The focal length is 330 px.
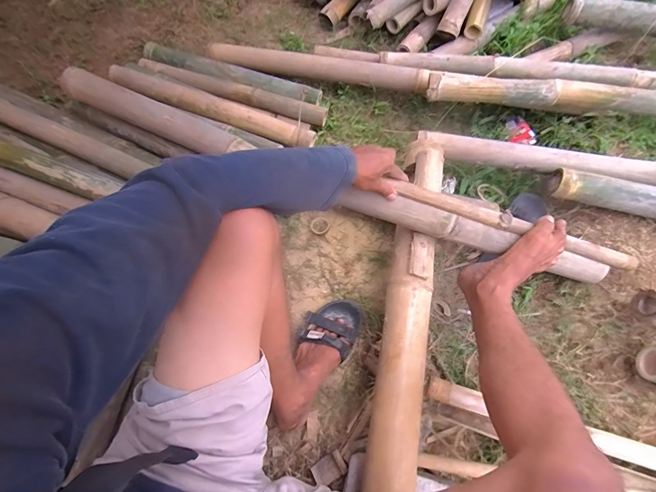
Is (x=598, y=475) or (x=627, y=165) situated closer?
(x=598, y=475)

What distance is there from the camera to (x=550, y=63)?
3.378 feet

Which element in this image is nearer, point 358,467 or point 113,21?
point 358,467

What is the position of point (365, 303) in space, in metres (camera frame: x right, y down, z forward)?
(0.091, 0.141, 0.805)

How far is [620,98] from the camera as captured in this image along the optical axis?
2.900ft

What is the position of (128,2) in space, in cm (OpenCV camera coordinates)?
(-80.6, -98.3, 132.1)

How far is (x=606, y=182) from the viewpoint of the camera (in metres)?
0.77

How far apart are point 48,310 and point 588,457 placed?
0.49 meters

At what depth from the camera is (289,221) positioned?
91.6cm

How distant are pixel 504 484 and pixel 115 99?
3.495 feet

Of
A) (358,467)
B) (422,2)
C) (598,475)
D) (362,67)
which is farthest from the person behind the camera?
(422,2)

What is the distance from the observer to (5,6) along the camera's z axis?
1.27 meters

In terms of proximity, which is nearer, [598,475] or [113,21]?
[598,475]

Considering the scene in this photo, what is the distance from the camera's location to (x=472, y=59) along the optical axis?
105.3cm

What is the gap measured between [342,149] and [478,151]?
0.51m

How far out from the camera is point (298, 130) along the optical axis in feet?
2.99

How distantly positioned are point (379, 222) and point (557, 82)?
610 millimetres

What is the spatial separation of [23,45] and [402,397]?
5.559 ft

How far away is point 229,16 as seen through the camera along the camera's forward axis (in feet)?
4.17

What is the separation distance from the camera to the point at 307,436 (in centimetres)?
68.7

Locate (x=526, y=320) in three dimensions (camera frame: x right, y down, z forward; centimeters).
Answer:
(46.6, 17.5, 76.8)

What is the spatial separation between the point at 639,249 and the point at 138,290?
1.04 metres

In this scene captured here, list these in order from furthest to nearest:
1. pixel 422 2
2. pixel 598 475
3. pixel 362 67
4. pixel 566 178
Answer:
pixel 422 2 → pixel 362 67 → pixel 566 178 → pixel 598 475
